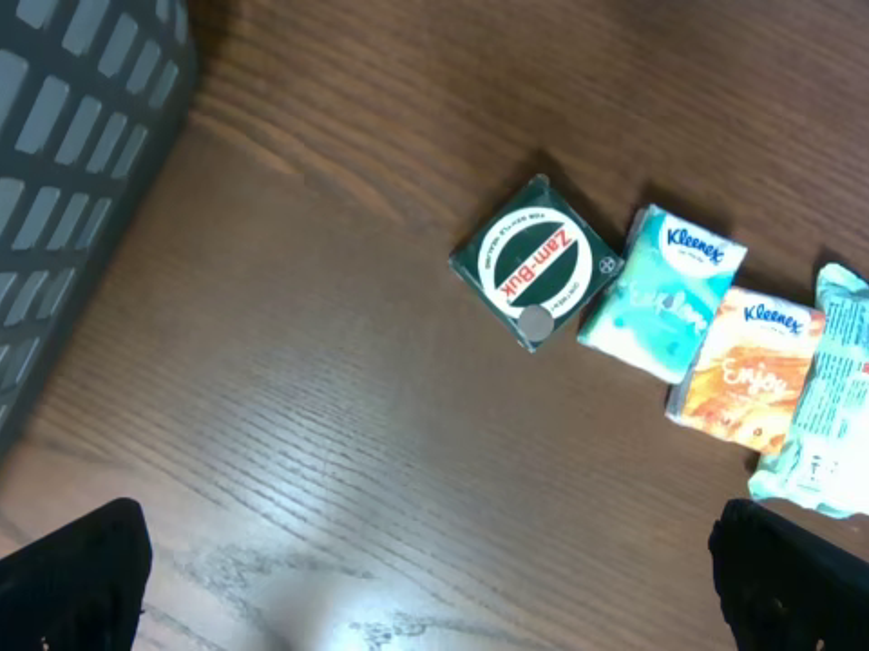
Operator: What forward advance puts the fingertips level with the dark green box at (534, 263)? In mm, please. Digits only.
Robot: 198
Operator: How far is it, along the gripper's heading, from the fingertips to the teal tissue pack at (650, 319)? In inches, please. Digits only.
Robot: 7.2
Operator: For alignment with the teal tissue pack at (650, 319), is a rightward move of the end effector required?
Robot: yes
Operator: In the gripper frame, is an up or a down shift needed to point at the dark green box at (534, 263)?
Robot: down
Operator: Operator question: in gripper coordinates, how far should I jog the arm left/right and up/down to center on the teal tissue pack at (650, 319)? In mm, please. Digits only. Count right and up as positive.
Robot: +109, -48
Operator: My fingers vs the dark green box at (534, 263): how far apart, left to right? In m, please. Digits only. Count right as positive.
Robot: +0.054
